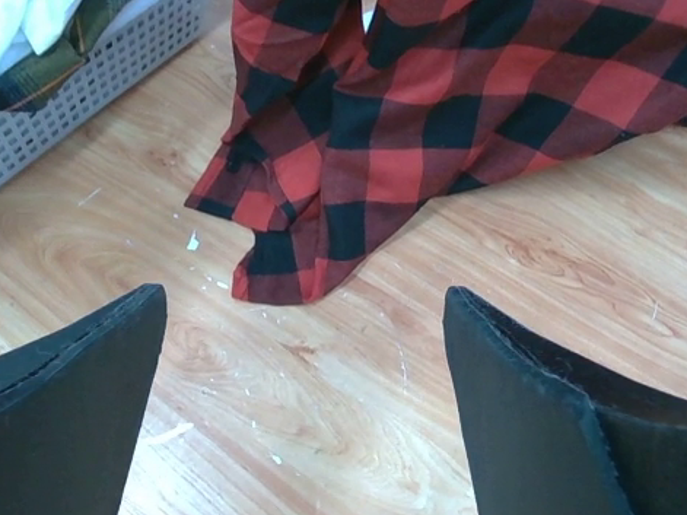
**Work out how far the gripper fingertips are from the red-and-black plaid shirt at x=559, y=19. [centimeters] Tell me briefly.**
approx 29.2 centimetres

